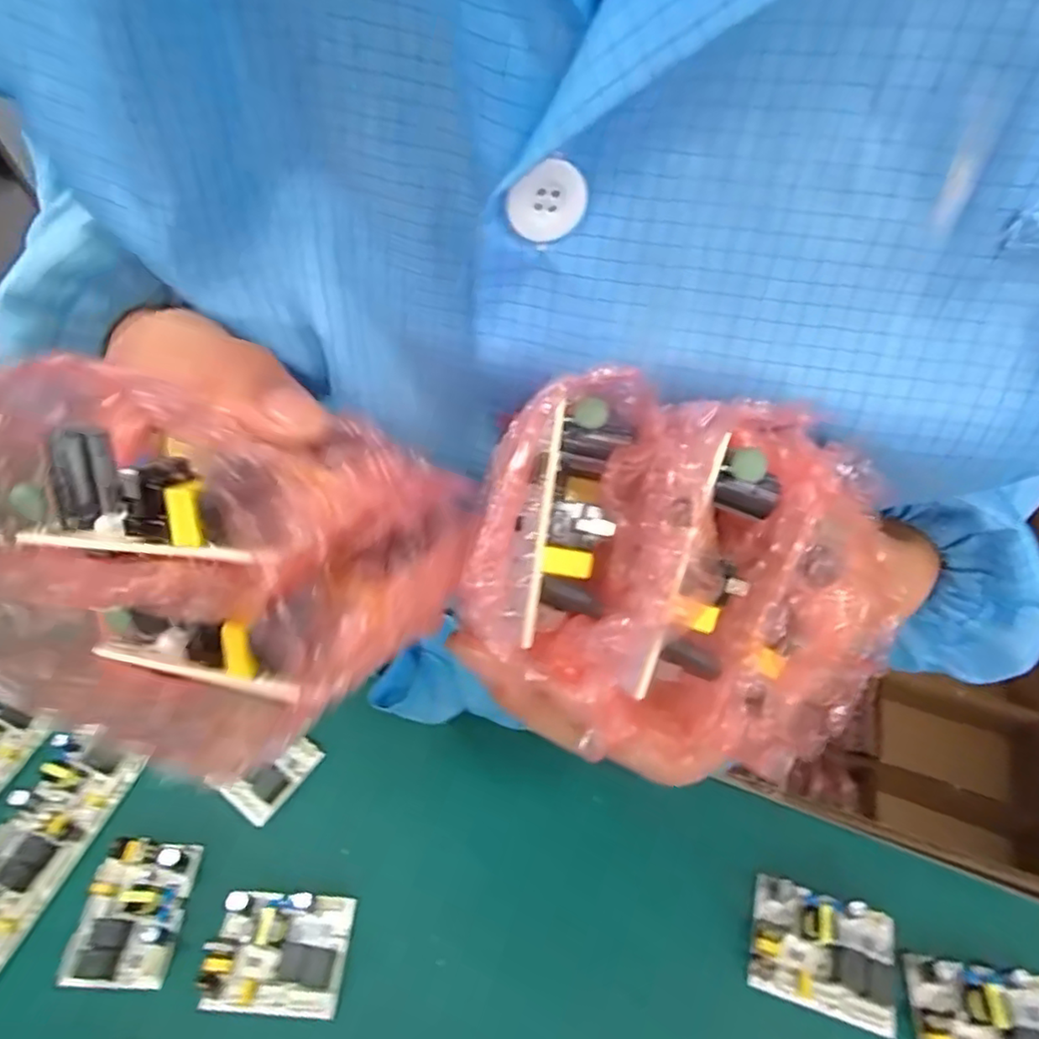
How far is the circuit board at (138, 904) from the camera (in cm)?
41.1
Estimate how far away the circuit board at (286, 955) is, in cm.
39.3
